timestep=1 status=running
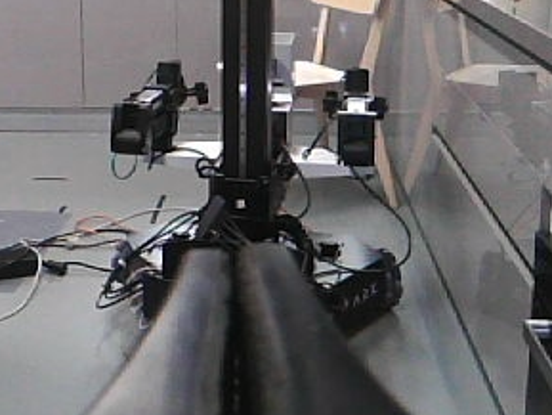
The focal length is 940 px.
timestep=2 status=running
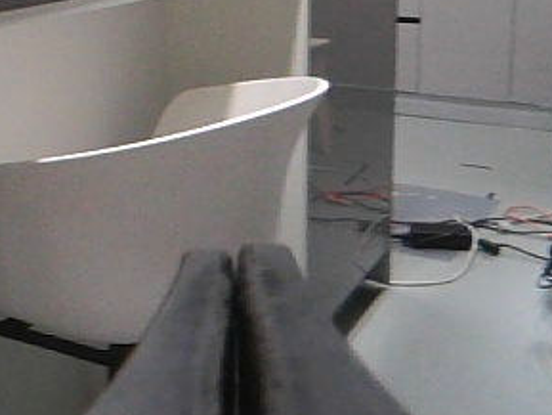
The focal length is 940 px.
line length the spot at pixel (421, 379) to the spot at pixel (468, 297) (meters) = 0.48
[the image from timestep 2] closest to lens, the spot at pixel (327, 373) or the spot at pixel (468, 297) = spot at pixel (327, 373)
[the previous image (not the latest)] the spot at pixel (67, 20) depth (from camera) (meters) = 4.04
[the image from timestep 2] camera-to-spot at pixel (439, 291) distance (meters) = 2.63
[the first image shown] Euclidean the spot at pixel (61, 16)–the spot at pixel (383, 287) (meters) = 2.27
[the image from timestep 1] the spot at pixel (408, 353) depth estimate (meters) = 2.26
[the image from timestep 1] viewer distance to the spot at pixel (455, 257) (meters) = 2.23
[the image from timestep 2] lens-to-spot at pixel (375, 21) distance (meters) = 2.25
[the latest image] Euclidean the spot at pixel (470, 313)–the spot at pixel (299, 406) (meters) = 2.50
